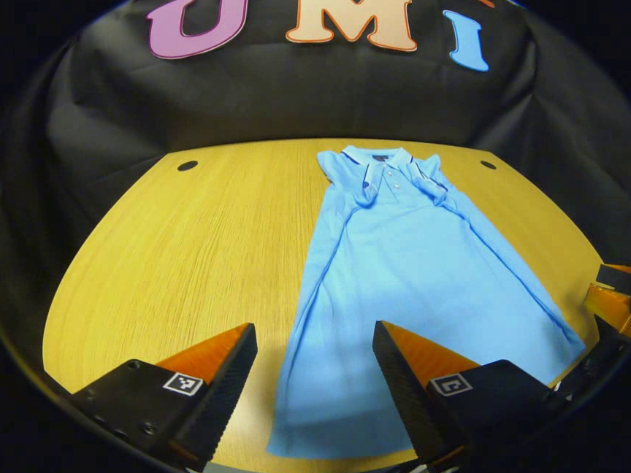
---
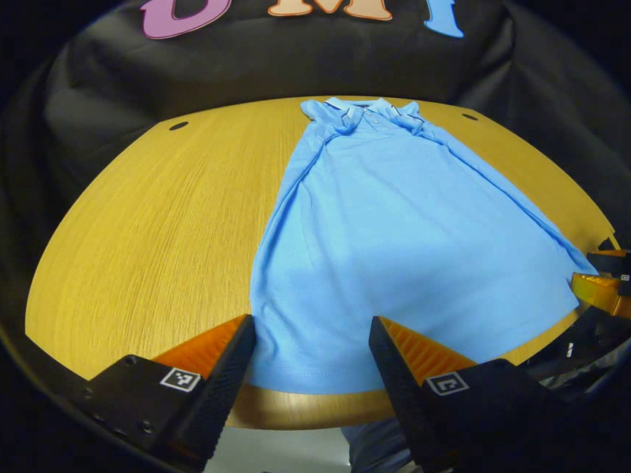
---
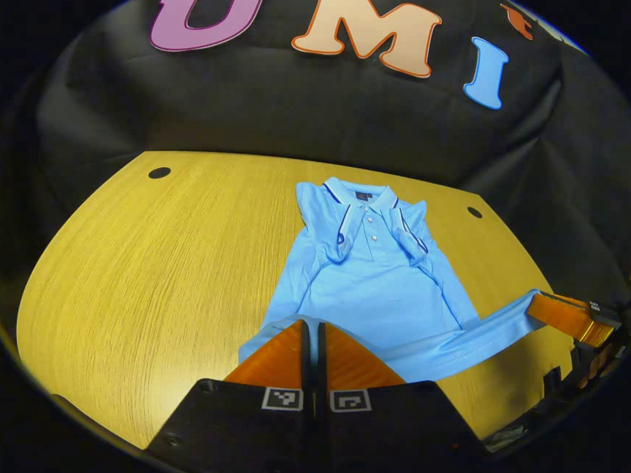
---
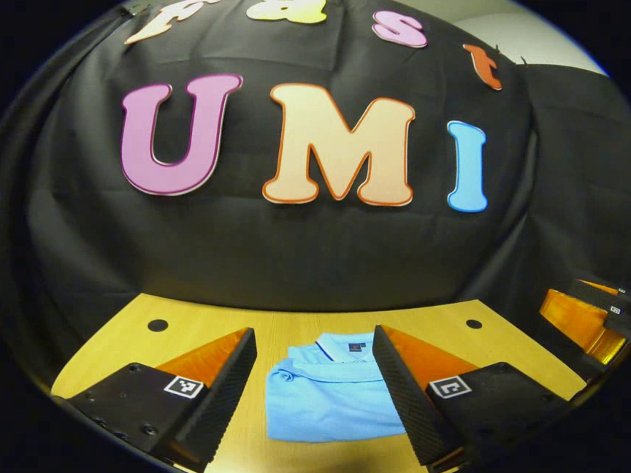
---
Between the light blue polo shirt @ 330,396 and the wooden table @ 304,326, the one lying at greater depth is the wooden table.
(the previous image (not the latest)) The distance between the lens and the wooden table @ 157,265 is 265 mm.
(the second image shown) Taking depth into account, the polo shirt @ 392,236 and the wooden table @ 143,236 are 255 mm apart.
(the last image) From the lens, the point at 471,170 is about 498 mm away.
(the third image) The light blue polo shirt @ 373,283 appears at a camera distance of 309 mm.
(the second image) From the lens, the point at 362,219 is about 213 mm away.
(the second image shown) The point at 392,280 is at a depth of 169 mm.
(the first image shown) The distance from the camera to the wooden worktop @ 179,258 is 272 mm.
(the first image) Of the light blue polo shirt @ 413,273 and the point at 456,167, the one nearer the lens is the light blue polo shirt @ 413,273.
